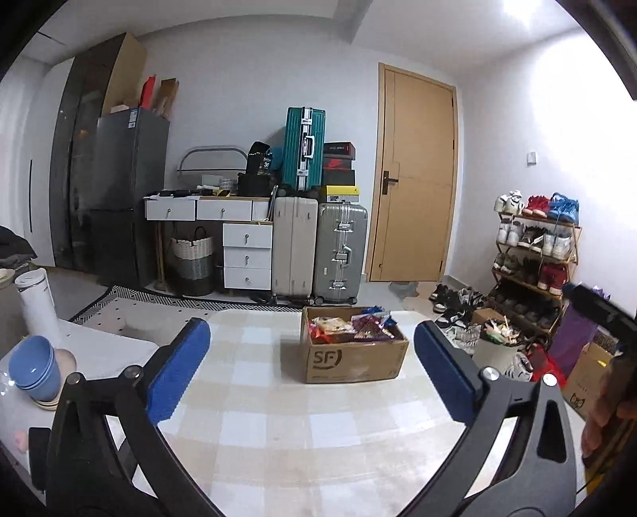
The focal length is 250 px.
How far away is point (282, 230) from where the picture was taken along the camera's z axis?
183.0 cm

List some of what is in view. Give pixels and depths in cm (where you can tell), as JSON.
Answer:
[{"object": "white flask", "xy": [37, 306]}, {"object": "open cardboard box", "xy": [354, 357], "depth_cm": 45.6}, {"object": "full white bin", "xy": [497, 350]}, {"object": "shoe rack", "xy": [533, 254]}, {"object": "beige checked cloth", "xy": [278, 430], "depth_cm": 33.7}]

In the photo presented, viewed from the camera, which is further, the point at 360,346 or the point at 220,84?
the point at 220,84

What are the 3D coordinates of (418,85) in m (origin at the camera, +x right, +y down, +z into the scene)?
(1.266, -2.005, 2.213)

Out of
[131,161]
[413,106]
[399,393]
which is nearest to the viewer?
[399,393]

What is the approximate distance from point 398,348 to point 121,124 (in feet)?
8.180

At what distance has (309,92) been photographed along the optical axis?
2060mm

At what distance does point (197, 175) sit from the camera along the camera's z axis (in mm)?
2071

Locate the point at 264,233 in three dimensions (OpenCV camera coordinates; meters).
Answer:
(-0.356, -0.146, 1.809)

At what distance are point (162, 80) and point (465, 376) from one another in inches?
122.78

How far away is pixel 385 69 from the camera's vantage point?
83.53 inches

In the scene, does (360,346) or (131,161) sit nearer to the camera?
(360,346)

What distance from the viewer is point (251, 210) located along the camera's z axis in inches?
70.23

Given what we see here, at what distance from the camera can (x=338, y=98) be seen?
2.117m

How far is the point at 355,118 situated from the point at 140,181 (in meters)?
2.095

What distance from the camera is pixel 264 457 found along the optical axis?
0.272 m

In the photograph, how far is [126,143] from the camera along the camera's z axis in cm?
146.7

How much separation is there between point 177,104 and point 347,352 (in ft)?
8.851
